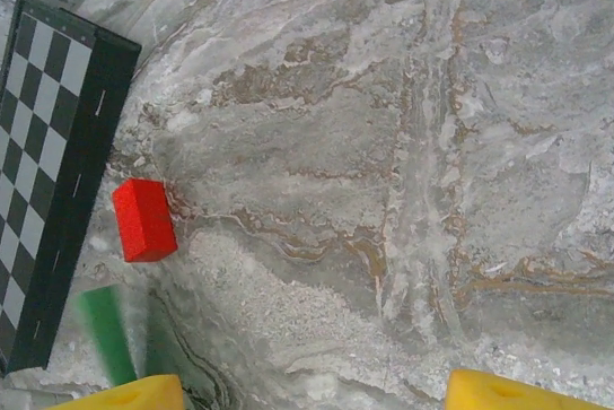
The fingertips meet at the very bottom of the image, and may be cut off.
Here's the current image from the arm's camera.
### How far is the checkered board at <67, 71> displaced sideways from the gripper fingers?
Roughly 21.4 cm left for the checkered board at <67, 71>.

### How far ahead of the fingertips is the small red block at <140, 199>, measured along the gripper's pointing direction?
Roughly 24.6 cm.

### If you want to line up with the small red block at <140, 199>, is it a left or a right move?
Going by the photo, left.

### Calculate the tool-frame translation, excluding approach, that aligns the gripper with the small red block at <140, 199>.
Aligning the claw with the small red block at <140, 199> in the gripper's own frame takes 13.1 cm left and 5.2 cm down.

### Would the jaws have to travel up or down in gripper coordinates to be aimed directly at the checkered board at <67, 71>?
In the end effector's frame, the vertical direction toward the checkered board at <67, 71> is up.

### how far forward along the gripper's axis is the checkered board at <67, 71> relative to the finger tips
33.8 cm ahead.

